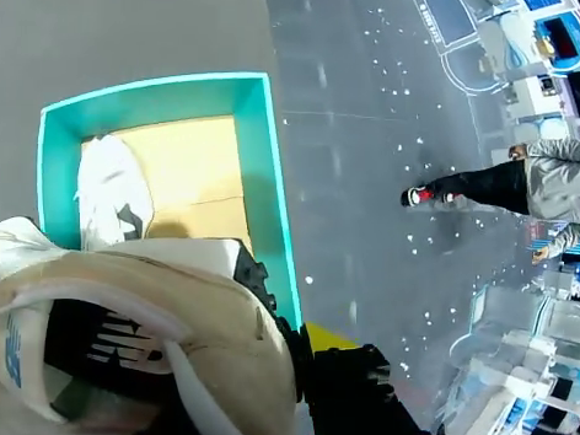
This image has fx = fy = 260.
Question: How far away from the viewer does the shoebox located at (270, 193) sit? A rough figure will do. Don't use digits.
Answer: Three hundred twenty-six millimetres

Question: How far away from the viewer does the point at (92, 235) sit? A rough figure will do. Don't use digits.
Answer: Two hundred fifty-nine millimetres

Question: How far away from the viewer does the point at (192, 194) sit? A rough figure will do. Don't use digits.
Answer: Three hundred ninety-five millimetres

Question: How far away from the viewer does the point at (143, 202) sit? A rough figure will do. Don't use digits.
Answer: Three hundred thirty-four millimetres

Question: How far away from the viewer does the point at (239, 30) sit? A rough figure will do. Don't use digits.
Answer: Four hundred twenty-three millimetres

